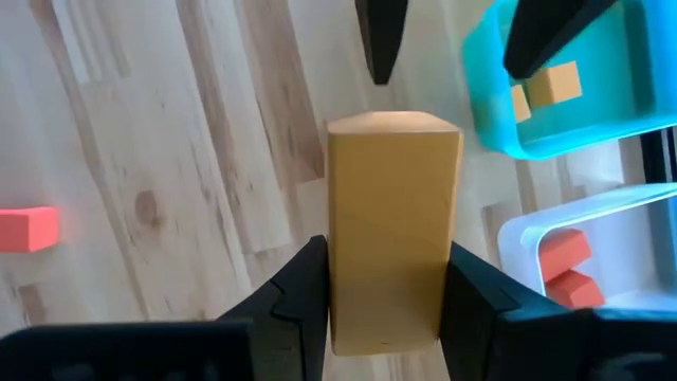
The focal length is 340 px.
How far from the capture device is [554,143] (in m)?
0.315

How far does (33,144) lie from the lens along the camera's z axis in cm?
26.8

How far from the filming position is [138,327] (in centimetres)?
3.5

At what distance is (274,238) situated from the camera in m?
0.307

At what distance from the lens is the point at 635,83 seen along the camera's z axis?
13.30 inches

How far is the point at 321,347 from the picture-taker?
0.281 feet

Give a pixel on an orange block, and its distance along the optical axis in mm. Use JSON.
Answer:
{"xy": [391, 233], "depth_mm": 80}

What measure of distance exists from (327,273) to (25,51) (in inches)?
12.75

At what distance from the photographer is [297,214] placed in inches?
12.06

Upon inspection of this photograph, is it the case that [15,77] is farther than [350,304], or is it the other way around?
[15,77]

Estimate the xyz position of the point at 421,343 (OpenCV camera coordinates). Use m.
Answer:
(0.020, 0.039, 0.089)

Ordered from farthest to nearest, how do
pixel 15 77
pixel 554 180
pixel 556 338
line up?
pixel 554 180
pixel 15 77
pixel 556 338

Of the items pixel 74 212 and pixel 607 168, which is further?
pixel 607 168

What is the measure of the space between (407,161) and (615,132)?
31.7 centimetres

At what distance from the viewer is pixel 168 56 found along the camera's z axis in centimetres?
27.9

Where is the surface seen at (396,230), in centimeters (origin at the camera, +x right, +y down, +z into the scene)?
(1.2, 0.9, 7.9)

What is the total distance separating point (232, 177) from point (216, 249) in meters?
0.065

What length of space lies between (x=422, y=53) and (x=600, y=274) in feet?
0.956
